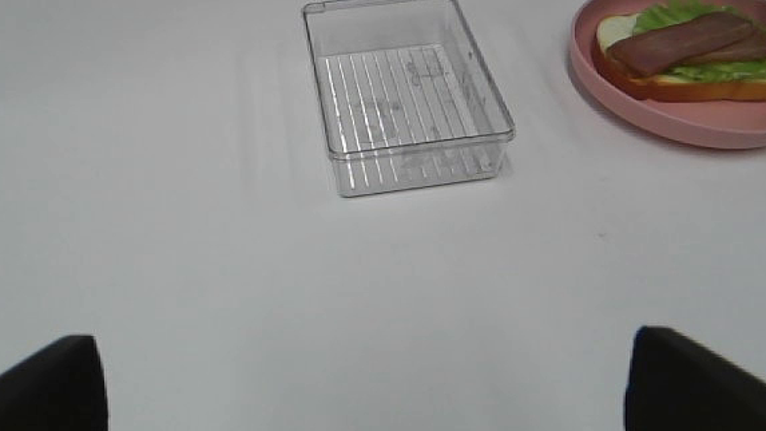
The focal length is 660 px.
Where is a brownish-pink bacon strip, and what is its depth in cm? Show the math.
Pixel: (653, 51)
Edges: (622, 62), (747, 20)
Apparent size = sqrt((747 - 622)**2 + (62 - 20)**2) = 132 px
True size ~ 11.4 cm
Distance from the camera = focal length * true size / apparent size = 660 * 11.4 / 132 = 57.0 cm
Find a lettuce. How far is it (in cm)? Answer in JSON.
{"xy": [670, 12], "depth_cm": 58.6}
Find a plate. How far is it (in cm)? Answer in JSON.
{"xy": [711, 125], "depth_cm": 52.5}
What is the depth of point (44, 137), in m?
0.531
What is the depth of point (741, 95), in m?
0.535
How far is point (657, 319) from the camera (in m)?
0.416
